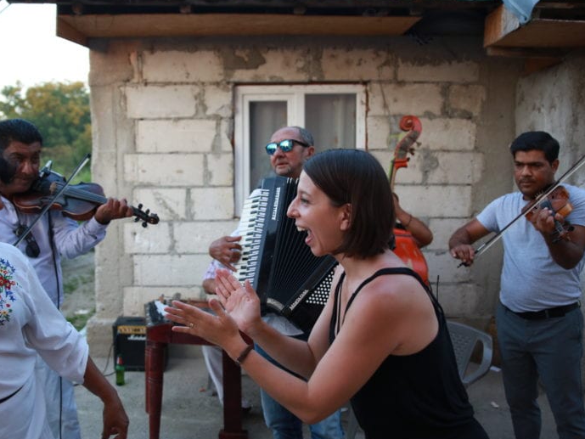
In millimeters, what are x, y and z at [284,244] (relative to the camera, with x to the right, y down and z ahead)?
(-40, 126, 2797)

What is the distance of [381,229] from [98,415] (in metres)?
3.45

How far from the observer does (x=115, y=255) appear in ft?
17.3

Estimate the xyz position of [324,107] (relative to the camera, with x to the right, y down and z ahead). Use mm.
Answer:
(296, -1054, 5455)

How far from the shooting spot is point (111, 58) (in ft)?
16.9

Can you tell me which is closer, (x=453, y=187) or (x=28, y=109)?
(x=453, y=187)

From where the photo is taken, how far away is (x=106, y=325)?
5289mm

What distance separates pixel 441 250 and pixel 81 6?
3.75 meters

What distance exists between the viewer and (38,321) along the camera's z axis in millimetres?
1957

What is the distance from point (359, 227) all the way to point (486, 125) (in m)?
4.14

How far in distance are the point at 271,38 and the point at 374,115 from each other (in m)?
1.16

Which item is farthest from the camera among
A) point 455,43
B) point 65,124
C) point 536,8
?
point 65,124

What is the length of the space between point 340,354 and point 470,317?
13.8 feet

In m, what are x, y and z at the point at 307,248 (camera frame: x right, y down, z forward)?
(0.07, 0.14, 2.76)

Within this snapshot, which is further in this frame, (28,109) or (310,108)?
(28,109)

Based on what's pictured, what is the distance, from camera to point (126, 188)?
5.23 metres

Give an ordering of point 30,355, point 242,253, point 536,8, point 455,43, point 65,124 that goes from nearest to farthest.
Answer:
1. point 30,355
2. point 242,253
3. point 536,8
4. point 455,43
5. point 65,124

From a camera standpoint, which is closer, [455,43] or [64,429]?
[64,429]

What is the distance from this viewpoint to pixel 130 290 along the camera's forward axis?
527 cm

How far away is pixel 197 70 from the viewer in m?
5.20

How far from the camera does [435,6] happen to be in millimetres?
4480

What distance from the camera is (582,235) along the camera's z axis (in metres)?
3.12

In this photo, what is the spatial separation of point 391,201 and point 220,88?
3.78m
